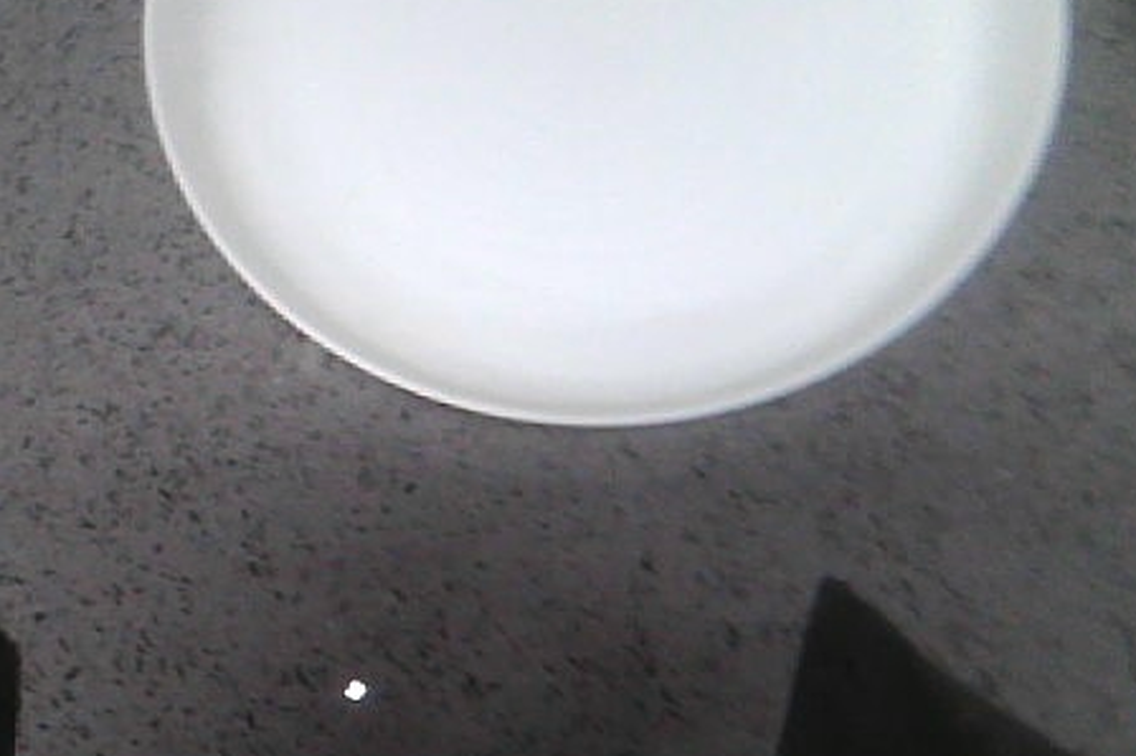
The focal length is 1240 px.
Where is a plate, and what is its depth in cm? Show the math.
Pixel: (579, 140)
Edge pixels: (163, 143), (1045, 143)
Apparent size = 1045 - 163 = 882 px
Physical size ≈ 17.2 cm
Depth = focal length × physical size / apparent size = 1240 × 17.2 / 882 = 24.2 cm
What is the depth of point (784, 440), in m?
0.242
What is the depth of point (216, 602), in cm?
24.5
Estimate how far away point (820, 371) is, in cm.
23.0
